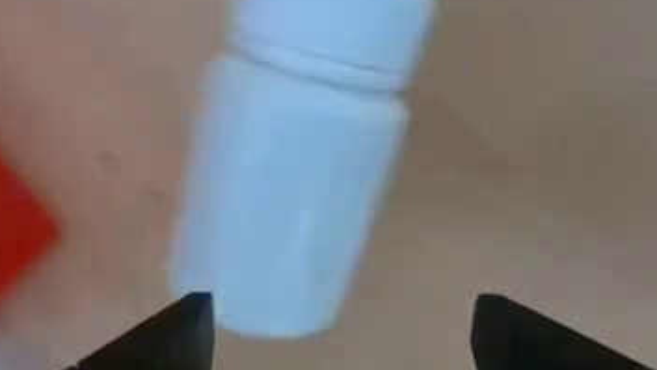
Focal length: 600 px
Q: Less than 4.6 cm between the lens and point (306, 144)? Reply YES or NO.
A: NO
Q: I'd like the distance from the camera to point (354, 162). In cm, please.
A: 11.7 cm
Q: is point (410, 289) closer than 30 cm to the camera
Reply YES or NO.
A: YES
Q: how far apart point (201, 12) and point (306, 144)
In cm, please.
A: 5.9 cm
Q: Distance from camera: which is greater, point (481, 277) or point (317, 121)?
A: point (481, 277)
